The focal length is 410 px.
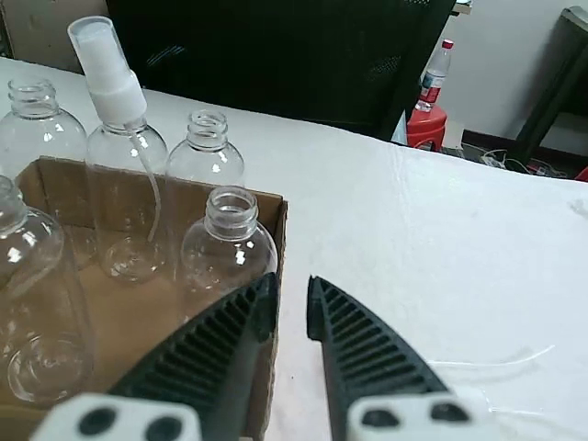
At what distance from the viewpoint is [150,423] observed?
0.223 feet

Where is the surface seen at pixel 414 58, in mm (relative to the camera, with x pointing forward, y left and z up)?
(537, -145, 210)

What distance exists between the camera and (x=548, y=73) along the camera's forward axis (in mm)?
2055

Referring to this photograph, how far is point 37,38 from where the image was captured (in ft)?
3.496

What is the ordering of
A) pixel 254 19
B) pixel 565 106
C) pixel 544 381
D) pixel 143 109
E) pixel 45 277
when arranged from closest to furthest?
pixel 45 277 < pixel 143 109 < pixel 544 381 < pixel 254 19 < pixel 565 106

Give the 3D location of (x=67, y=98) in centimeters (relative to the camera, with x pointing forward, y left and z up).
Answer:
(40.3, 22.8, 11.9)

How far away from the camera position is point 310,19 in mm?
512

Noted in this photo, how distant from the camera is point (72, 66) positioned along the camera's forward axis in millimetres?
1230

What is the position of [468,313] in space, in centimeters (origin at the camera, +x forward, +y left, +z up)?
(28.5, -11.4, -6.4)

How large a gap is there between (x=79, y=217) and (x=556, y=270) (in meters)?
0.358

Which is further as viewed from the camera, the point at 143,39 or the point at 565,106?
the point at 565,106

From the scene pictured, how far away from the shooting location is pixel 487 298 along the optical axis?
30.1 cm

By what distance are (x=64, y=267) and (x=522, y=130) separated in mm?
2452

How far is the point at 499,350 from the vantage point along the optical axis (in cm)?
26.6

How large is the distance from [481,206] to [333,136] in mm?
165

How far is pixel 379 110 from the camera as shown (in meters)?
0.623

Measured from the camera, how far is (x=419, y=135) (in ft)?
4.730

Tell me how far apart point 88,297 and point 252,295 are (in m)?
0.156

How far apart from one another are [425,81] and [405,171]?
3.473 feet

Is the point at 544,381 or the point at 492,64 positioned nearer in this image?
the point at 544,381

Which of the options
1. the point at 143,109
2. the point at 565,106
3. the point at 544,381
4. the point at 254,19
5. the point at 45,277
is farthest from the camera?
the point at 565,106

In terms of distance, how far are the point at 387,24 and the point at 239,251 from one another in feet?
1.466
